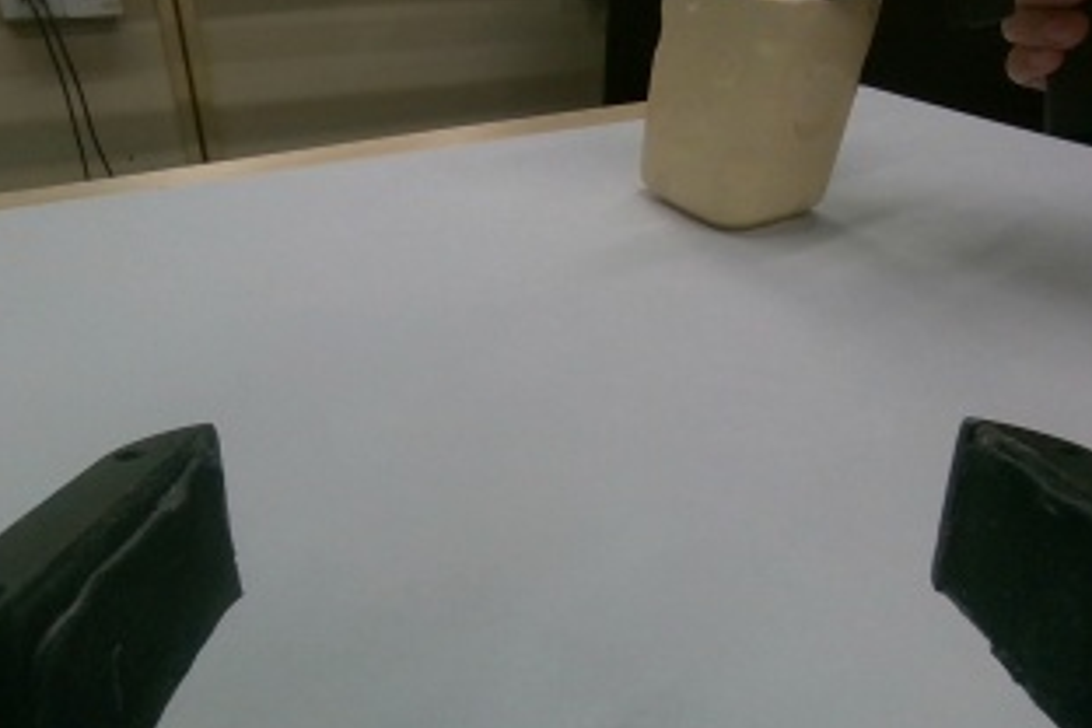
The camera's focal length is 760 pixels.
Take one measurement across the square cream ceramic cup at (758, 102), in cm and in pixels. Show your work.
Physical size ≈ 9.4 cm
Edges: (653, 86), (843, 116)
Apparent size = √((843 - 653)² + (116 - 86)²) = 192 px
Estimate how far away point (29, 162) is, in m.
1.290
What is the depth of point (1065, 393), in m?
0.282
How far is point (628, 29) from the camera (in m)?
1.408
